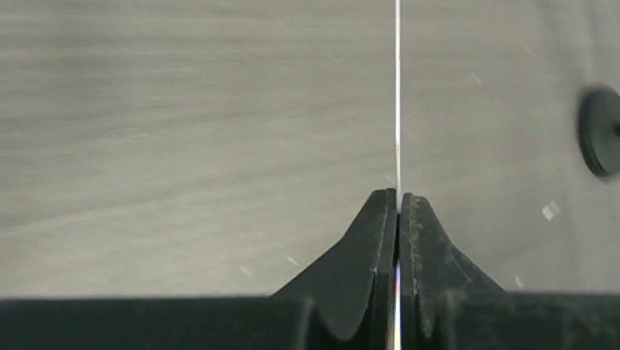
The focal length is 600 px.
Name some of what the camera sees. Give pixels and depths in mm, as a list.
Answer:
- held card [399,41]: 472 mm

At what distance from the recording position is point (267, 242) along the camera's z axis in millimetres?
394

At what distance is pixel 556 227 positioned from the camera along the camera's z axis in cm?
58.5

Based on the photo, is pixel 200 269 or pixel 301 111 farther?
pixel 301 111

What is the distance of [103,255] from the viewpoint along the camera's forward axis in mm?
338

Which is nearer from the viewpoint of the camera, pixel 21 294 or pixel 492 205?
pixel 21 294

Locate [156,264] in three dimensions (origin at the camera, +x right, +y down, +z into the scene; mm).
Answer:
(-83, 49, 353)

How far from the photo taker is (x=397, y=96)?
0.460 metres

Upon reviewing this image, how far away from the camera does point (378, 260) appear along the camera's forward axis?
0.096 metres

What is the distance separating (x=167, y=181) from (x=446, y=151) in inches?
9.49

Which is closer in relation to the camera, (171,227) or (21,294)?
(21,294)

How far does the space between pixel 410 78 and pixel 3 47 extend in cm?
28.4

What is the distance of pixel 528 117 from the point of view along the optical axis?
1.873ft

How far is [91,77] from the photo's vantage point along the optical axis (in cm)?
33.8

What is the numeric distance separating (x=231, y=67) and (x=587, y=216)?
441 mm

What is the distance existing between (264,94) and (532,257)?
32.1 cm

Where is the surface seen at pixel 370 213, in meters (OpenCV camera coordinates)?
(0.013, 0.008, 0.123)

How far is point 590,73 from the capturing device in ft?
2.130
